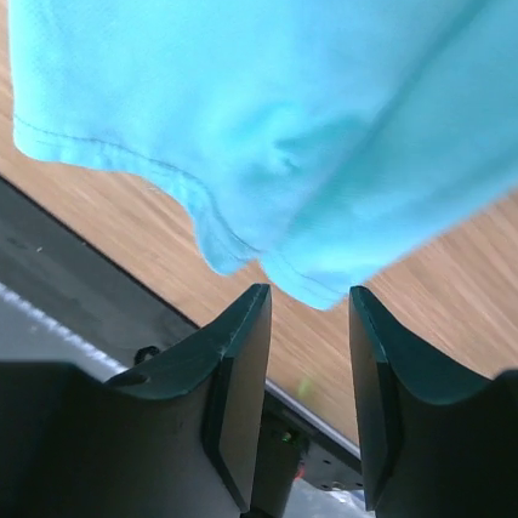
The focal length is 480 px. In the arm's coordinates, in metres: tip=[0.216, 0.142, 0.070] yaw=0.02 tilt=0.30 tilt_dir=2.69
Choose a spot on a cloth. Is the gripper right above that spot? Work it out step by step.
Cloth: pixel (331, 100)
Spot straight below the gripper: (347, 184)
Error right in the picture ≈ -0.008 m
Error up in the picture ≈ 0.033 m
Picture right, in the arm's axes = (cos(yaw), sin(yaw)) = (cos(0.02), sin(0.02)) = (1.000, 0.020)
Picture up, in the arm's axes = (-sin(yaw), cos(yaw)) = (-0.020, 1.000)
Move = error right × picture right + error up × picture up = -0.008 × (1.000, 0.020) + 0.033 × (-0.020, 1.000) = (-0.009, 0.033) m
New position = tip + move = (0.216, 0.142) + (-0.009, 0.033) = (0.207, 0.175) m
Distance to move = √((-0.009)² + 0.033²) = 0.034 m
Lined up (within 0.02 m)? 0.034 ≥ 0.02, so no
